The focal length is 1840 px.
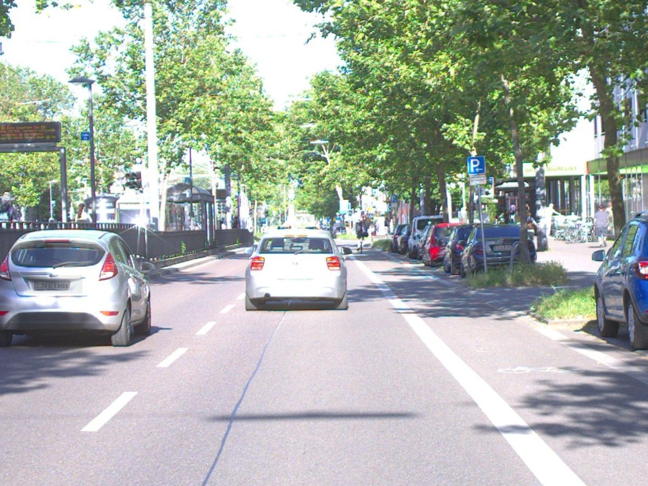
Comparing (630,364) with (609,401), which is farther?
(630,364)

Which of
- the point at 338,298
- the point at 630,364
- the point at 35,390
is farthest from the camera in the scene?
the point at 338,298

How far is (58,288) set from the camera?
21514 millimetres

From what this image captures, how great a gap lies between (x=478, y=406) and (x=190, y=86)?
57.2 m

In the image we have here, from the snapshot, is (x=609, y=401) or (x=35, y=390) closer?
(x=609, y=401)

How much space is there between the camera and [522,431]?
13266 mm

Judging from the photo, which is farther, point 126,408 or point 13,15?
point 13,15

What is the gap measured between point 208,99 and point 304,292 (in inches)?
1629

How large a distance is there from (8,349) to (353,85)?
45.9 m

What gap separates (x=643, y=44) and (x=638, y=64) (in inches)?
101

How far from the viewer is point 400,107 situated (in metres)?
65.1

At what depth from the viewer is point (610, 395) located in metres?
15.9

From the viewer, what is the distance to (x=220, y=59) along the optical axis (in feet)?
236

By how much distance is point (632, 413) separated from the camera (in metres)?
14.5

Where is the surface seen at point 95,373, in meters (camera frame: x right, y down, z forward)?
(-2.29, 1.30, 18.45)

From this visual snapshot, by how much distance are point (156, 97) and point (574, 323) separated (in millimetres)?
49115

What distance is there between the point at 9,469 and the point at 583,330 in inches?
599

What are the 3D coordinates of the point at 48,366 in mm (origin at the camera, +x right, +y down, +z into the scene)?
(-2897, 1291, 19339)

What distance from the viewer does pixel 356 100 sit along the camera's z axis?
215ft

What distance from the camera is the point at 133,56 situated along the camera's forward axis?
238 feet

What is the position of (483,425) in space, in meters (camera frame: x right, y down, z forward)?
(1.19, 1.35, 13.68)

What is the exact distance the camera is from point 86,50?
70644 mm

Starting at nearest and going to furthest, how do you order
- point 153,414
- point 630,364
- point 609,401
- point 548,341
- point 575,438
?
point 575,438, point 153,414, point 609,401, point 630,364, point 548,341
